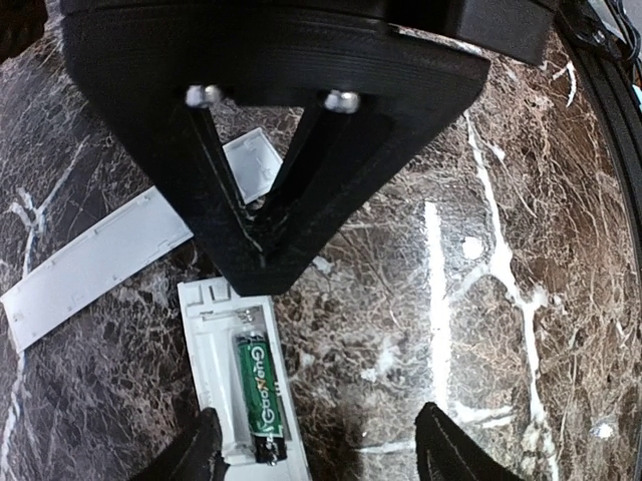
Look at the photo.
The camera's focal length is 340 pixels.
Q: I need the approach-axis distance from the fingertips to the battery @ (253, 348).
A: 0.017 meters.
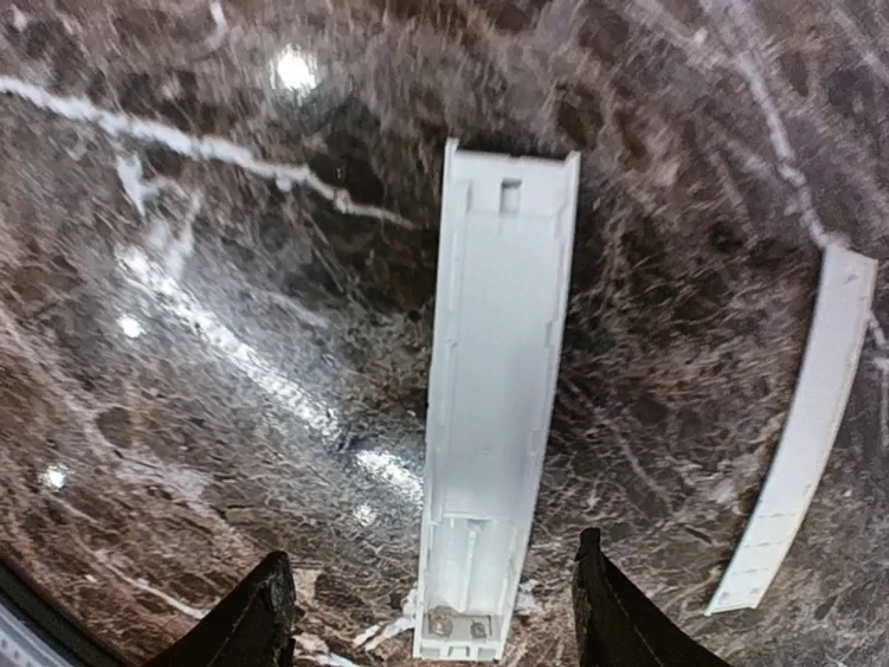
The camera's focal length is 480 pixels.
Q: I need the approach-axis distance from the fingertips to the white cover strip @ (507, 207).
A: 0.038 meters.
